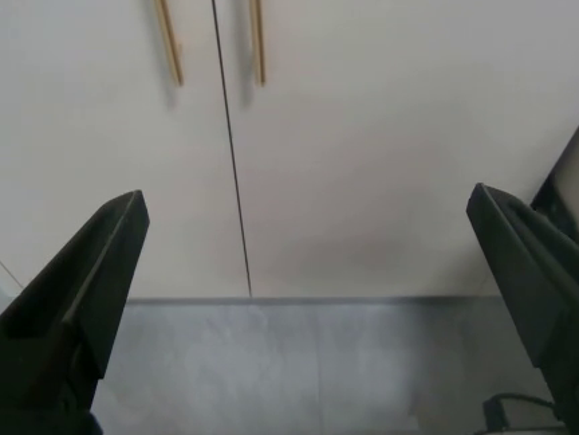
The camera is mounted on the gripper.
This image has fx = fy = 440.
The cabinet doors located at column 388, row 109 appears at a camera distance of 475 mm.
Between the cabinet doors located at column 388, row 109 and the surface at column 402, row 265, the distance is 306 mm.
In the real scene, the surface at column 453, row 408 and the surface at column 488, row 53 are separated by 589 mm, point to point.
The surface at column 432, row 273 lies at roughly 720 mm from the camera.
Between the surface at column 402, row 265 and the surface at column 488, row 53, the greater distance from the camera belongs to the surface at column 402, row 265.
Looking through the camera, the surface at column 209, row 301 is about 854 mm away.
